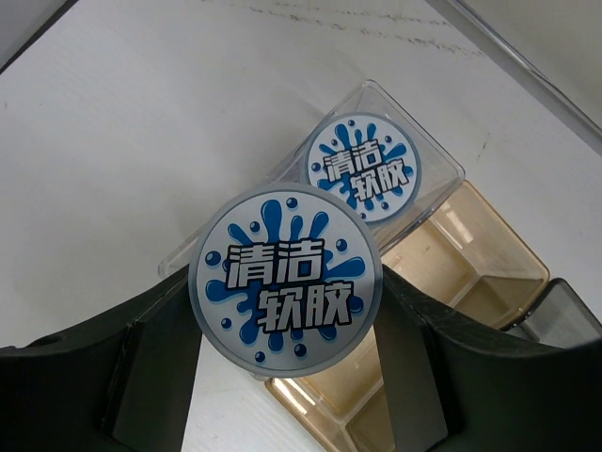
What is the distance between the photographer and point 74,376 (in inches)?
2.38

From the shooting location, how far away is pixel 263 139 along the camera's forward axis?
0.866 ft

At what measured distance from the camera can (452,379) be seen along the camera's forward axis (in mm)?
66

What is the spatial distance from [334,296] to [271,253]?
2.4 cm

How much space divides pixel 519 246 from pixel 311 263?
0.498ft

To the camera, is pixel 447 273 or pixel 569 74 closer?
pixel 447 273

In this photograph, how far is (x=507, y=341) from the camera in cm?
7.0

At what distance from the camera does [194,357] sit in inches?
4.87

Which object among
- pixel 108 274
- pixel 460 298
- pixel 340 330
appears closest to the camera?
pixel 340 330

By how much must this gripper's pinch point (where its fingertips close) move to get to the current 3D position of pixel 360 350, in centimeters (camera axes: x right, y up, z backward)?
(4.6, -6.8, -10.9)

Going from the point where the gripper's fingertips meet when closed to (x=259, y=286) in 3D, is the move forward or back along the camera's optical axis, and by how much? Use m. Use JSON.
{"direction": "back", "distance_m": 0.032}

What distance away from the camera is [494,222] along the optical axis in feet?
0.698

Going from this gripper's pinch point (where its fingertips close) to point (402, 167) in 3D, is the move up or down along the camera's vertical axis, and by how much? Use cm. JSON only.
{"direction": "up", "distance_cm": 5.0}

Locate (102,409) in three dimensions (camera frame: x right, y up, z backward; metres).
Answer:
(-0.038, -0.033, -0.069)

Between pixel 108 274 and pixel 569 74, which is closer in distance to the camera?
pixel 108 274

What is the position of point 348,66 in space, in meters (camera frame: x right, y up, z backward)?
(0.034, 0.125, -0.278)

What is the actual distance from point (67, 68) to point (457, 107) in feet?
0.942

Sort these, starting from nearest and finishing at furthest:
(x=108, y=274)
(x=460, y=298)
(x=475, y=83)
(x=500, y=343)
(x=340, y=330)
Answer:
(x=500, y=343)
(x=340, y=330)
(x=108, y=274)
(x=460, y=298)
(x=475, y=83)

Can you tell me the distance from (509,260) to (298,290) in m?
0.169

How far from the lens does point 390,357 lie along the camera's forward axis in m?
0.114

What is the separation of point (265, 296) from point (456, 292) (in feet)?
0.656

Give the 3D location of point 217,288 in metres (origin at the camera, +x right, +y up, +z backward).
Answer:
(-0.027, -0.018, -0.116)

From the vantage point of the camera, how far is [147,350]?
8.8 cm

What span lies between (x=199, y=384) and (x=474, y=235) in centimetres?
20.9

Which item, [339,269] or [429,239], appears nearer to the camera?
[339,269]

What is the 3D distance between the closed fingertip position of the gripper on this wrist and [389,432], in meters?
0.130

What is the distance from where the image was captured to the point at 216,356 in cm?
24.8
